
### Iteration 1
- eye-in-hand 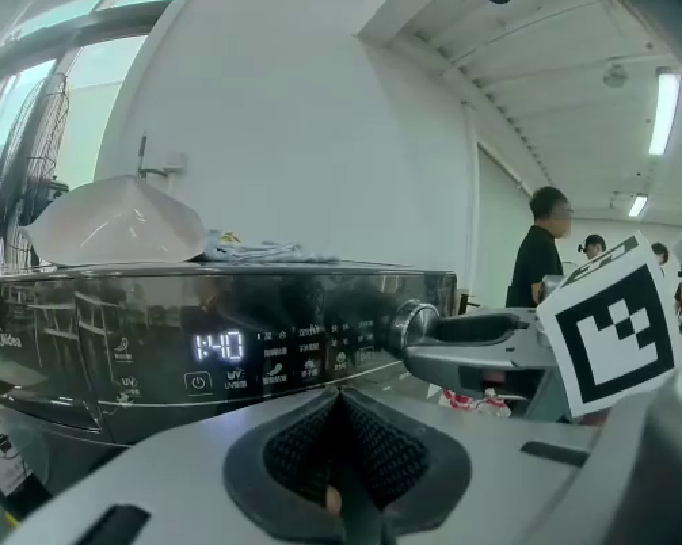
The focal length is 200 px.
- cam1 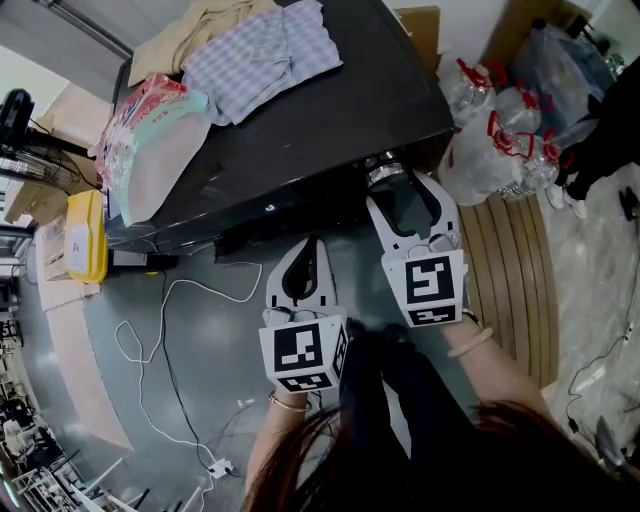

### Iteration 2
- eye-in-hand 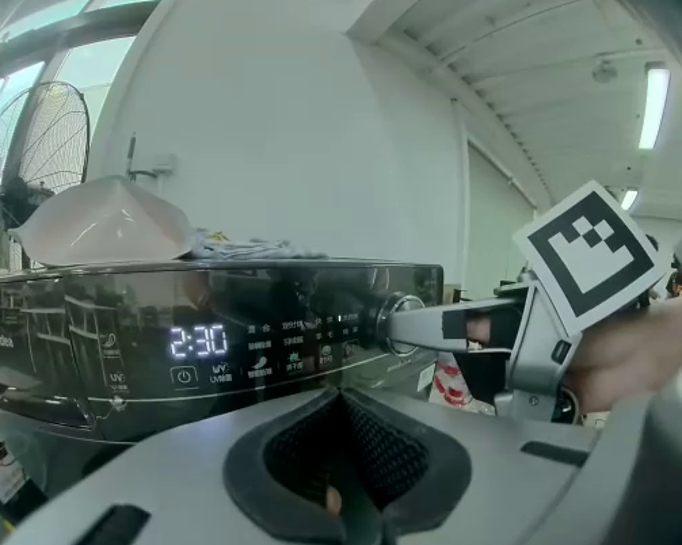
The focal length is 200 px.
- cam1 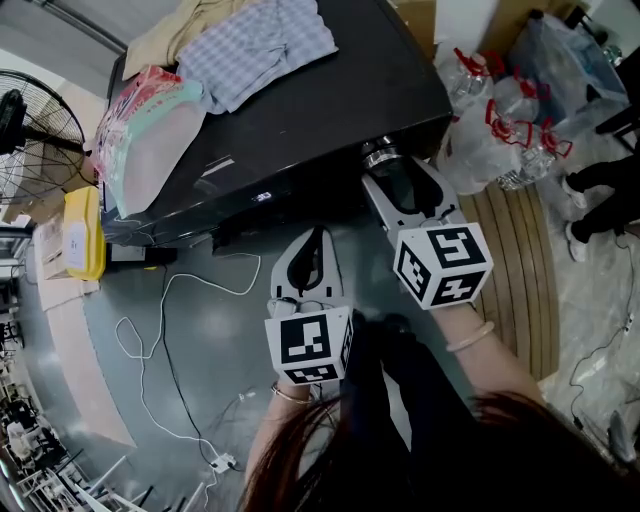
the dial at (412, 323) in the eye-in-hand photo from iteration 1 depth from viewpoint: 182 millimeters
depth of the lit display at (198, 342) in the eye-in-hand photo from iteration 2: 113 millimeters
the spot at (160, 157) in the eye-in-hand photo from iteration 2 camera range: 580 millimeters
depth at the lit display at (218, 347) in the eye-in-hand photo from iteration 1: 116 millimeters
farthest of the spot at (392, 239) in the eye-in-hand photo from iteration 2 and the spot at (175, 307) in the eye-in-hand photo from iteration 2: the spot at (392, 239) in the eye-in-hand photo from iteration 2
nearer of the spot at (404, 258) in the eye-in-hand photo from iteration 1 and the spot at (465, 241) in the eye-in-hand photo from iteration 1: the spot at (404, 258) in the eye-in-hand photo from iteration 1
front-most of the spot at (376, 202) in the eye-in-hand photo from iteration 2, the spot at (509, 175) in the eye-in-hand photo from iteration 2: the spot at (376, 202) in the eye-in-hand photo from iteration 2
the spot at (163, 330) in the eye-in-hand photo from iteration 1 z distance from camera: 99 millimeters
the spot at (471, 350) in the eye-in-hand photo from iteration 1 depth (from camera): 125 millimeters
